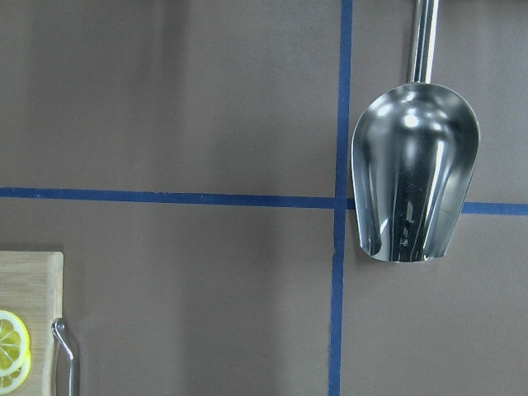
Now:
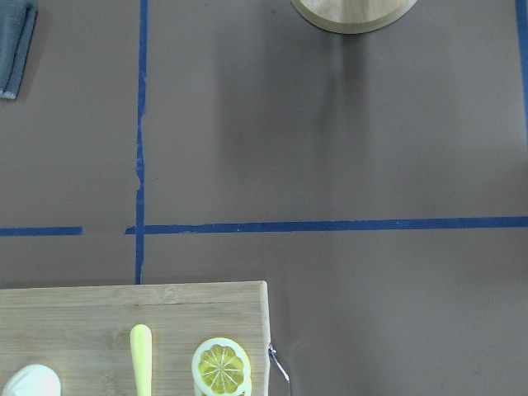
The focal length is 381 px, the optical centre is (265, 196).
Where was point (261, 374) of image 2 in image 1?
[42, 350]
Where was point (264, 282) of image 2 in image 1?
[58, 253]
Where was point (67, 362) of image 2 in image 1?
out of view
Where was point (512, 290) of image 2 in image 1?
[307, 273]
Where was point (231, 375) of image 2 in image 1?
[7, 350]
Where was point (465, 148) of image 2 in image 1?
[276, 123]
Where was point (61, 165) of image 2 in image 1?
out of view
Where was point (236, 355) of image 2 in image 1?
[14, 329]
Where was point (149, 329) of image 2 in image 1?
out of view
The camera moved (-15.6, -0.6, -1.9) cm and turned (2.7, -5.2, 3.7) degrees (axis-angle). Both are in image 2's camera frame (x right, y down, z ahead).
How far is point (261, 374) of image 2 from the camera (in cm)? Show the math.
In image 1: (42, 350)
Lens distortion: small
With the camera's turn undone = (42, 350) rotated by (-2.7, 5.2, -3.7) degrees = (93, 376)
Disparity in x = 93 - 261 = -168 px
Pixels from centre = 93 - 265 = -172 px
Depth = (focal length * move right - pixels from centre * move ahead) / disparity = (381 * (-15.6) - (-172) * (-1.9)) / (-168) = (-5943.6 - 326.8) / (-168) = -6270.4 / (-168) = 37.3 cm
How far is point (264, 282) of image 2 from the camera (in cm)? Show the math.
In image 1: (58, 253)
Lens distortion: small
With the camera's turn undone = (58, 253) rotated by (-2.7, 5.2, -3.7) degrees = (104, 280)
Disparity in x = 104 - 264 = -160 px
Pixels from centre = 104 - 265 = -161 px
Depth = (focal length * move right - pixels from centre * move ahead) / disparity = (381 * (-15.6) - (-161) * (-1.9)) / (-160) = (-5943.6 - 305.9) / (-160) = -6249.5 / (-160) = 39.1 cm
